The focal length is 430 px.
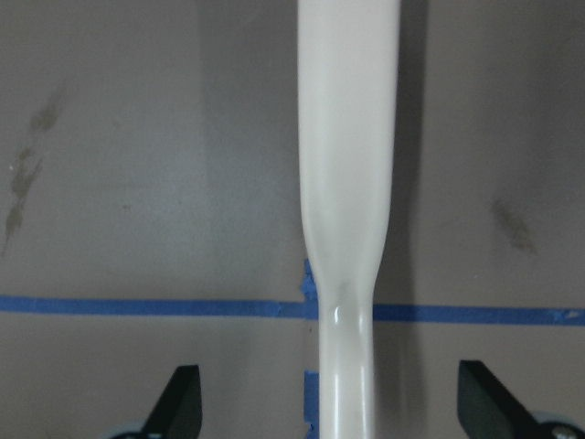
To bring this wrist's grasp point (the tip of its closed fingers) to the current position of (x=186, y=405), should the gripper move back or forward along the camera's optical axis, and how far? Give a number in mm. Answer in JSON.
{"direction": "back", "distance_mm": 32}

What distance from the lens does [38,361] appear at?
0.272 metres

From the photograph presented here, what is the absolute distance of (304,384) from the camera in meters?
0.258

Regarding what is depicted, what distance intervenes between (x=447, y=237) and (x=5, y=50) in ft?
0.873

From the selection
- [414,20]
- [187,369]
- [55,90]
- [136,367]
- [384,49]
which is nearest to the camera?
[187,369]

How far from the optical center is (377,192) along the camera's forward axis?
181 millimetres

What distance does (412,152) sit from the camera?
22.6 centimetres

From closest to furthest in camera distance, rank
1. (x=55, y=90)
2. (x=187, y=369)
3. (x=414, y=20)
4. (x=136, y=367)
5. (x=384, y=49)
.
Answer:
1. (x=187, y=369)
2. (x=384, y=49)
3. (x=414, y=20)
4. (x=55, y=90)
5. (x=136, y=367)

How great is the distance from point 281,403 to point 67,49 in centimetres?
23.9

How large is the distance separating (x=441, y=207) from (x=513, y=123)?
0.055 meters

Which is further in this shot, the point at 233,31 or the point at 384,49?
the point at 233,31

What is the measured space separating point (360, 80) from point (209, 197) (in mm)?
111

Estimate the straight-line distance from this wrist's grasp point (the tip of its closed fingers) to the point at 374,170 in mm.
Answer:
83

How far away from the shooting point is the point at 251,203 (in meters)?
0.239

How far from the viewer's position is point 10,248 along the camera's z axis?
10.17 inches

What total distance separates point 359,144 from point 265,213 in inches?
3.23

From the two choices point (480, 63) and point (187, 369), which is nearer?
point (187, 369)

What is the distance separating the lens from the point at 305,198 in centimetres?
18.6

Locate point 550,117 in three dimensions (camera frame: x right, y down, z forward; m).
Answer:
(0.131, -0.052, 0.217)

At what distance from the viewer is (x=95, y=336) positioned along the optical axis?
0.869ft

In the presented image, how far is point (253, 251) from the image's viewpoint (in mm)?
245

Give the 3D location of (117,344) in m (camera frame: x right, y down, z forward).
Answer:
(-0.110, 0.078, 0.265)

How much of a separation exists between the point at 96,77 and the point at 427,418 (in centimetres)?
27.4

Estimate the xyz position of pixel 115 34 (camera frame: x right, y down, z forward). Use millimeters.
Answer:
(-96, -99, 228)

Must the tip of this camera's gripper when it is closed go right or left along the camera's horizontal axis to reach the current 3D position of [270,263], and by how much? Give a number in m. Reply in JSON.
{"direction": "left", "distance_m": 0.026}

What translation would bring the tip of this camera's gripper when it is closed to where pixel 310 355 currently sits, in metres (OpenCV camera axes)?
(-0.002, 0.024, 0.094)

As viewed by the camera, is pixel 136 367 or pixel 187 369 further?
pixel 136 367
